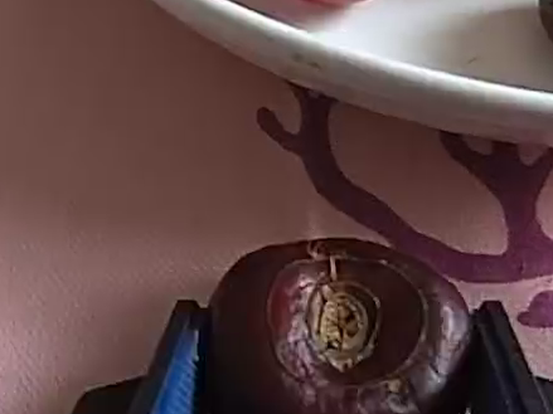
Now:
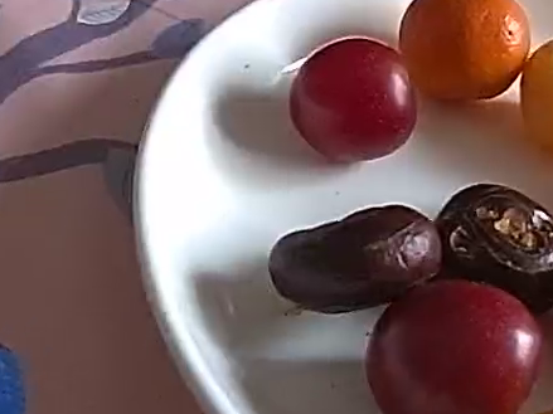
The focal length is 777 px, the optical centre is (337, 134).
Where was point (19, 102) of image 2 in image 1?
out of view
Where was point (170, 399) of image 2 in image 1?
[79, 12]
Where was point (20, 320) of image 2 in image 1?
out of view
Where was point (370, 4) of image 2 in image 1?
out of view
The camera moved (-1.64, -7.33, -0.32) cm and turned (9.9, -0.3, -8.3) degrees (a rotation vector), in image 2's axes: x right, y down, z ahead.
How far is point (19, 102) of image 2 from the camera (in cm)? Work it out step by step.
In image 1: out of view, so can't triangulate
Depth ≈ 25.2 cm
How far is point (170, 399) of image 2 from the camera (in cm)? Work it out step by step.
In image 1: (79, 12)
Lens distortion: too large to triangulate
Depth ≈ 18.3 cm
